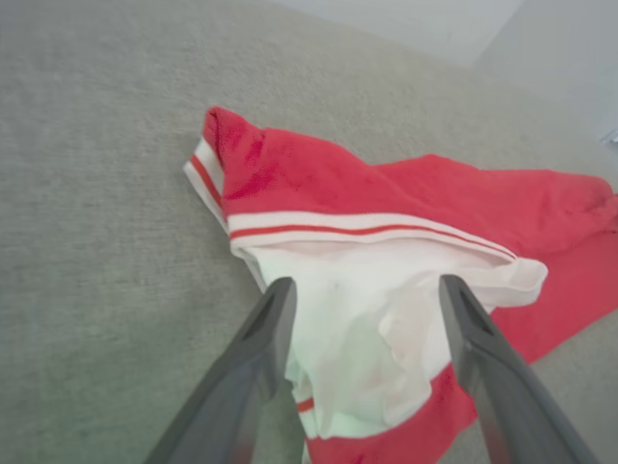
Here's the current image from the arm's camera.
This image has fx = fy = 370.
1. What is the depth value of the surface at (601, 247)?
311 mm.
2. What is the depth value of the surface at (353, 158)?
193 mm.
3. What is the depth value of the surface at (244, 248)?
153 mm.
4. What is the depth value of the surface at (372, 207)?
186 mm.
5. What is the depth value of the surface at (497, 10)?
610 mm.
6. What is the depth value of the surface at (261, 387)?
78 mm.
